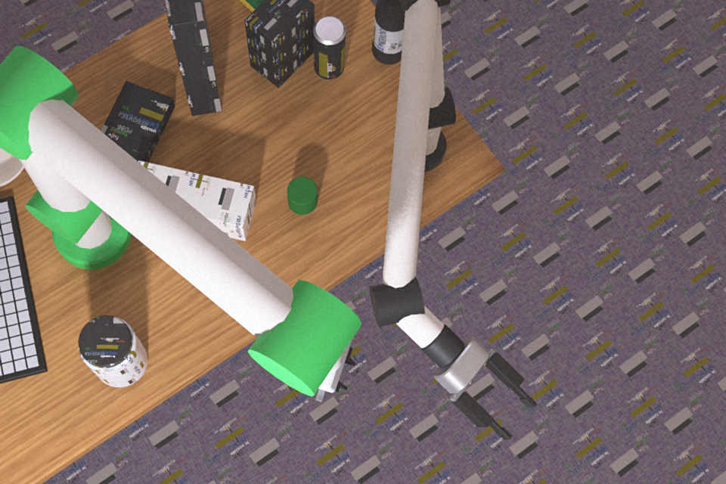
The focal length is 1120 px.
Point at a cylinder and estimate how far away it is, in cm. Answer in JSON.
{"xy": [302, 195], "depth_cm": 181.8}
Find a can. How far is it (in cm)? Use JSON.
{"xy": [329, 48], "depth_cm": 182.8}
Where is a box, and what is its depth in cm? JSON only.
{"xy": [280, 38], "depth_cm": 178.6}
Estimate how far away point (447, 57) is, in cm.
294.8
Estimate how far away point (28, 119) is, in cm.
131.6
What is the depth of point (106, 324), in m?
1.64
